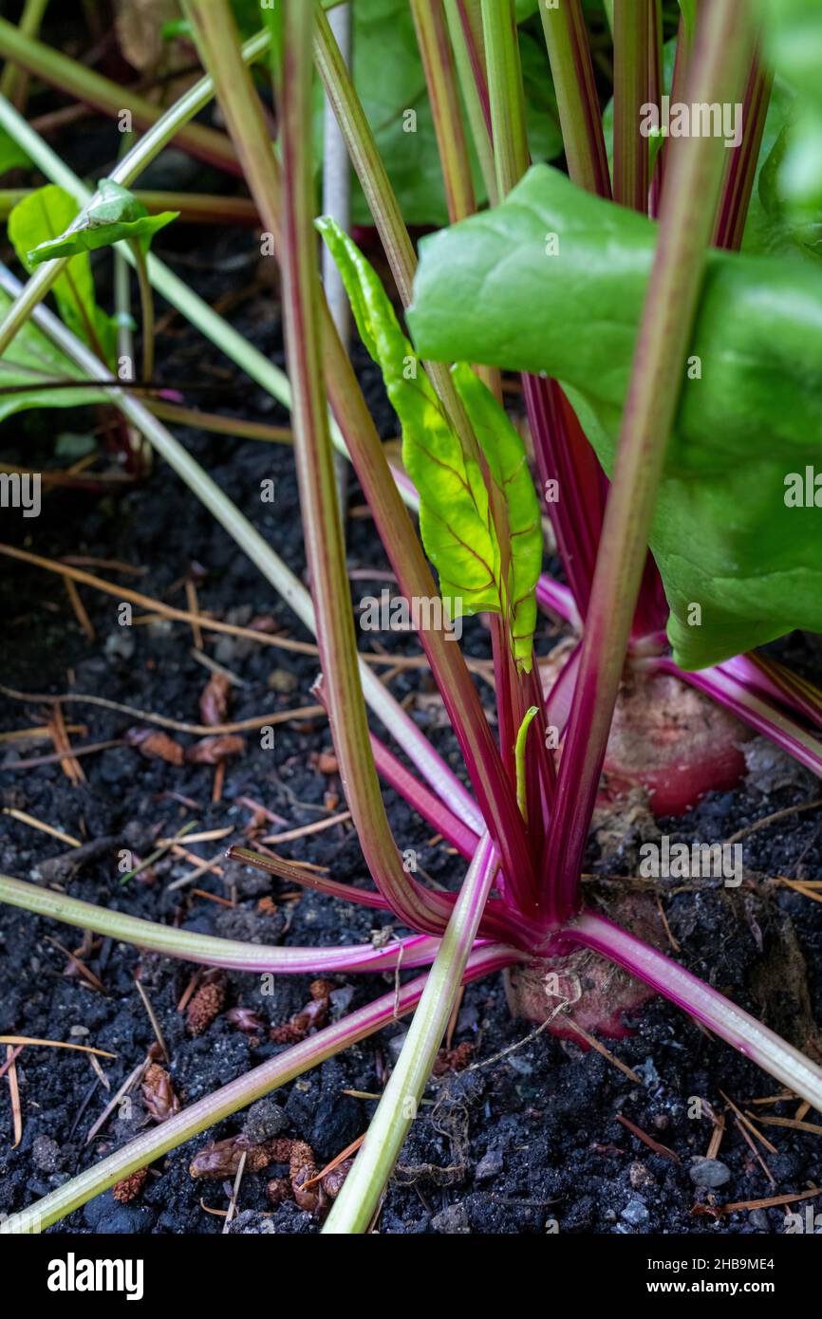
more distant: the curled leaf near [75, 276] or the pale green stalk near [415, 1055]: curled leaf
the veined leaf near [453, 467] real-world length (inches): 5.2
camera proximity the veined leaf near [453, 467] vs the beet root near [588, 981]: veined leaf
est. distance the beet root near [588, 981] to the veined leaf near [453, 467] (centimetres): 17.2
